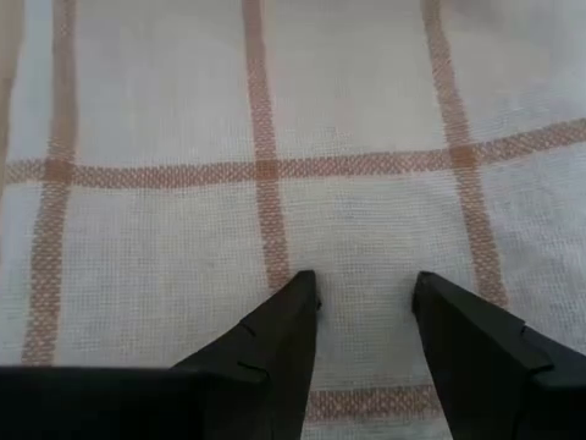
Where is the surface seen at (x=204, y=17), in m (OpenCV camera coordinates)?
(-0.031, -0.071, 0.140)

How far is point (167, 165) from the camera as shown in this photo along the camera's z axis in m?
0.132

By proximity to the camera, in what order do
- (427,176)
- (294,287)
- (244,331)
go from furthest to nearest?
1. (427,176)
2. (294,287)
3. (244,331)

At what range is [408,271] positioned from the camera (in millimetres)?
117

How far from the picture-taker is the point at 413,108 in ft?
0.431

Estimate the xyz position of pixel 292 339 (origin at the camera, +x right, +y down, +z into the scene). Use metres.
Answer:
(0.000, 0.022, 0.072)

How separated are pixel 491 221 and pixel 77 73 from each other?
0.477ft

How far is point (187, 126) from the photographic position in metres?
0.134

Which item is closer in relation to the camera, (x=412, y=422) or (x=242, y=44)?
(x=412, y=422)

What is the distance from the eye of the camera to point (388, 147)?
0.128 meters

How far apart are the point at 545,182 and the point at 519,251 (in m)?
0.025

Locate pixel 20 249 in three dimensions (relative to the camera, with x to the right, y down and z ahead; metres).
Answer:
(-0.081, 0.009, 0.122)

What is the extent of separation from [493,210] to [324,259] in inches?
2.21

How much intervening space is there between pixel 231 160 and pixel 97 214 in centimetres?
4.5

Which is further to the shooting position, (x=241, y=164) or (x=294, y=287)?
(x=241, y=164)

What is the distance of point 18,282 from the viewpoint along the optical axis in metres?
0.119

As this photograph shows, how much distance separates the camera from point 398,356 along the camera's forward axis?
0.111m

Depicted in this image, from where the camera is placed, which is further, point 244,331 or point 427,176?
point 427,176

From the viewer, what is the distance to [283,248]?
4.75 inches

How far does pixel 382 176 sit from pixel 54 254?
0.338 feet

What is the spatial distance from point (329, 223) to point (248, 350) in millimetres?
64

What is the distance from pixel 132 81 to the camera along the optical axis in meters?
0.139

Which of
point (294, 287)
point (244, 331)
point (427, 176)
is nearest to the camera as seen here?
point (244, 331)
